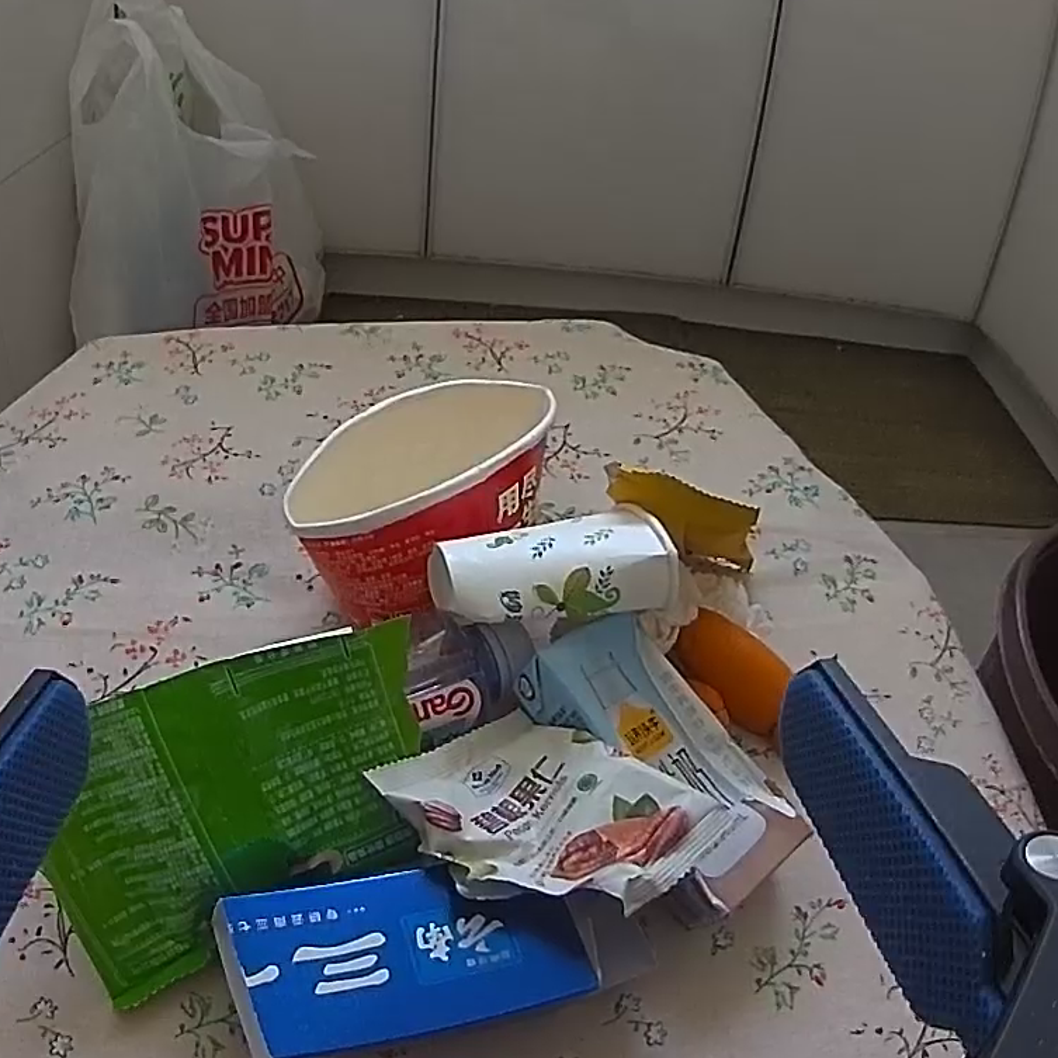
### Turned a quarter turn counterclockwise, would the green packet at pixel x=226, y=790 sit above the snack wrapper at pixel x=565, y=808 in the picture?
no

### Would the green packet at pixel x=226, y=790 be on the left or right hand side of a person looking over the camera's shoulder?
left

